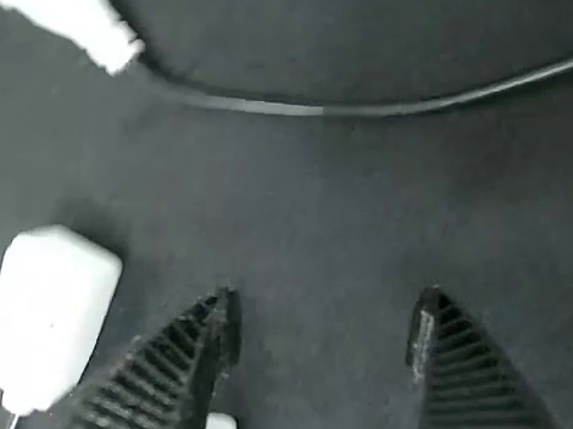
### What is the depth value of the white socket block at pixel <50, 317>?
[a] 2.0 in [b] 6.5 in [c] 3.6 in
b

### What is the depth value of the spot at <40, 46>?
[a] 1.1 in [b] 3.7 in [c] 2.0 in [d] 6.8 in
d

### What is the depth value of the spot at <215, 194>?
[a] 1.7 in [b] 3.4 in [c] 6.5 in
c

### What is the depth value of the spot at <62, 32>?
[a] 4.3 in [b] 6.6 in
b

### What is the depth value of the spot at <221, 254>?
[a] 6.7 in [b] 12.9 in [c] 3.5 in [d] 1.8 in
a

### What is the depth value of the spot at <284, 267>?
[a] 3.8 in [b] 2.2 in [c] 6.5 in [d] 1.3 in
c

